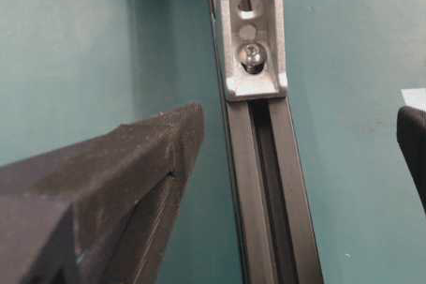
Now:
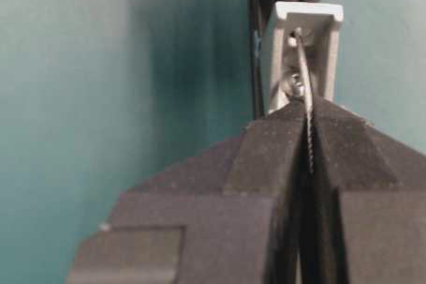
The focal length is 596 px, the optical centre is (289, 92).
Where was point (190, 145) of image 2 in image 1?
hidden
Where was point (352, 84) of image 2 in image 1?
[318, 65]
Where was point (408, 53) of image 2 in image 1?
[371, 31]
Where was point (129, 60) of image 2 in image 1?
[103, 63]
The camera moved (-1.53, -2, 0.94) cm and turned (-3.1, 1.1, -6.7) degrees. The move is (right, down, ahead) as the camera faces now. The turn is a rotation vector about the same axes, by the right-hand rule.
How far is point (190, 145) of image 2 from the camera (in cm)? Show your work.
Same point in image 1: hidden, so can't triangulate
Depth ≈ 20.4 cm
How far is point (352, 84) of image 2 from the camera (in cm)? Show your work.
Same point in image 1: (318, 65)
Lens distortion: small
Without the rotation = (318, 65) rotated by (3.1, -1.1, 6.7) degrees = (311, 36)
Parallax in y = 36 − 84 = -48 px
Pixels from centre = 36 − 92 = -56 px
Depth = (focal length × move down − pixels from centre × move ahead) ÷ parallax = (596 × (-2) − (-56) × 0.94) ÷ (-48) = (-1192 − (-52.64)) ÷ (-48) = -1139.36 ÷ (-48) = 23.7 cm
